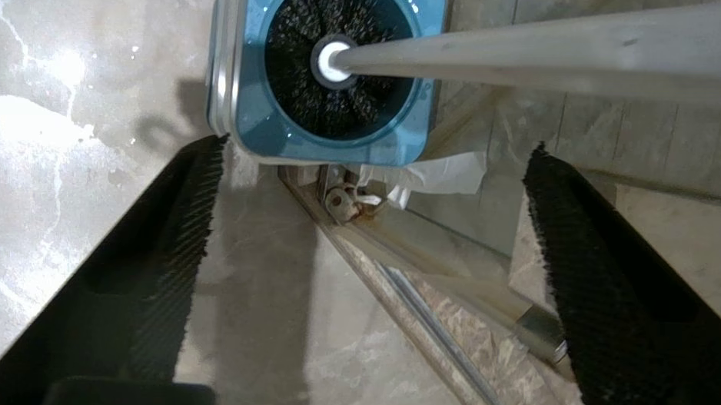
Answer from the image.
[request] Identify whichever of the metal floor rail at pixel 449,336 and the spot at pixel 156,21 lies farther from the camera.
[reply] The metal floor rail at pixel 449,336
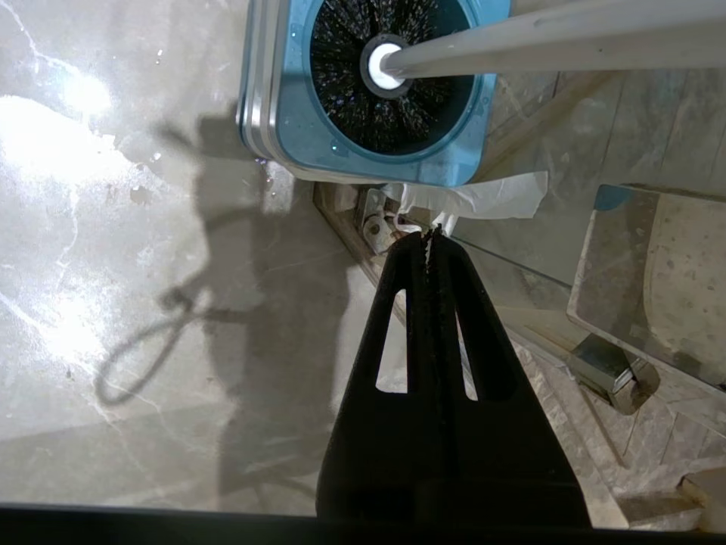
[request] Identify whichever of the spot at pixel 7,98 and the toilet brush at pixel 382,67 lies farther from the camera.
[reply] The spot at pixel 7,98
